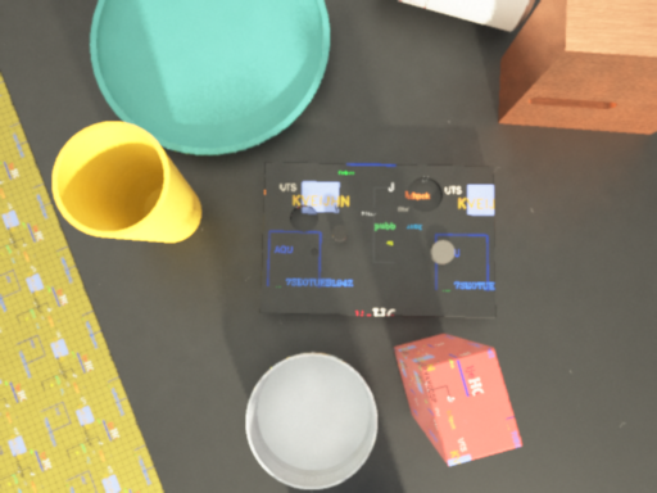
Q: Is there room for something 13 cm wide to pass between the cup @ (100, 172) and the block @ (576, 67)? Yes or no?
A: Yes
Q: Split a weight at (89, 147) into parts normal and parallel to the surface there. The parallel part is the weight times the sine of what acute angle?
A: ~85°
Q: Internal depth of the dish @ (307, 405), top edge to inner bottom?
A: ~3 cm
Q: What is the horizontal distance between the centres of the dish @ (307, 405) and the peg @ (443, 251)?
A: ~16 cm
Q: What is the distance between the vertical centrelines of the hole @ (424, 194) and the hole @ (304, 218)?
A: ~10 cm
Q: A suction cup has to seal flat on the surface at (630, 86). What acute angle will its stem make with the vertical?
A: ~90°
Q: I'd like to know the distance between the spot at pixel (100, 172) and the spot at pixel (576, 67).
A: ~31 cm
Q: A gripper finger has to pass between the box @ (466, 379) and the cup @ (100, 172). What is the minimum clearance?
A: ~17 cm
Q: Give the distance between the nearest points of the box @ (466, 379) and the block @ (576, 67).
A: ~18 cm
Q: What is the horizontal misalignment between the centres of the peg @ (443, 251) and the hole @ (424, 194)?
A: ~5 cm
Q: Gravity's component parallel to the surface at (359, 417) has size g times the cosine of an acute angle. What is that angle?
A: ~90°
